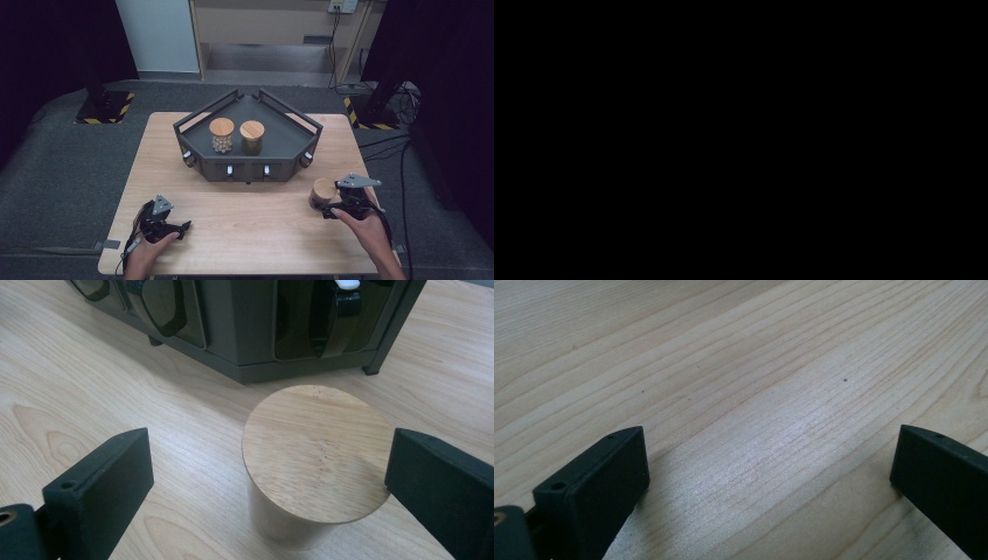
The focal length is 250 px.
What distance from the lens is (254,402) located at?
0.22 meters

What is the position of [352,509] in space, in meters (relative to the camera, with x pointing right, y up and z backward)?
(0.037, -0.031, -0.088)

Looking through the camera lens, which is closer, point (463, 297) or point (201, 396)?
point (201, 396)

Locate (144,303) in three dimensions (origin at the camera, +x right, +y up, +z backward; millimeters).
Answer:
(-69, 79, -172)

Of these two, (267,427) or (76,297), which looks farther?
(76,297)

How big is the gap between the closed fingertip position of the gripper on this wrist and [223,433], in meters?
0.09

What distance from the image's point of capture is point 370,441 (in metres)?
0.10

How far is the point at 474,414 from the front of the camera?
0.20m

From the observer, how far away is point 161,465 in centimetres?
18.6

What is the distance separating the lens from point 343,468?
96mm

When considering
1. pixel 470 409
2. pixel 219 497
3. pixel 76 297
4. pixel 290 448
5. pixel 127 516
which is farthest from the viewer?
pixel 76 297

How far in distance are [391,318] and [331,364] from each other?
54mm

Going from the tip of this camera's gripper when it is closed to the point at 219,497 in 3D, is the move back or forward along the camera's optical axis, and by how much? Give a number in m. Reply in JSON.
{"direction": "forward", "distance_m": 0.059}

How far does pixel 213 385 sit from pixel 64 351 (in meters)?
0.17

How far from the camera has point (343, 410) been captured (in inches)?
4.36

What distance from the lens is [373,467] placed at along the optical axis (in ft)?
0.31

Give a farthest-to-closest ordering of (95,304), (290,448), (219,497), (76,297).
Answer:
(76,297)
(95,304)
(219,497)
(290,448)

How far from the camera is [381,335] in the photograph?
0.20 metres

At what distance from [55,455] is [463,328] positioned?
0.41m

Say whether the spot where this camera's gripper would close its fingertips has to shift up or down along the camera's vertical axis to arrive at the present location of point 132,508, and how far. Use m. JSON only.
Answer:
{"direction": "down", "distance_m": 0.021}

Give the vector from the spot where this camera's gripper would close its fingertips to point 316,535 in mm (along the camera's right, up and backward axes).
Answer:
(24, -47, -5)

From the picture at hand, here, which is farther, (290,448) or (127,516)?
(290,448)

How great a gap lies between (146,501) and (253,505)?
3.10 inches

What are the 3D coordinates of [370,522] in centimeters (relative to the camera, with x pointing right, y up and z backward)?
(7.8, -6.4, -15.9)

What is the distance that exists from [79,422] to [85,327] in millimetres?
140

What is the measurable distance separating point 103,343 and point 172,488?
18.9 centimetres

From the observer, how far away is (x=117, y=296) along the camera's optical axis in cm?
23.2
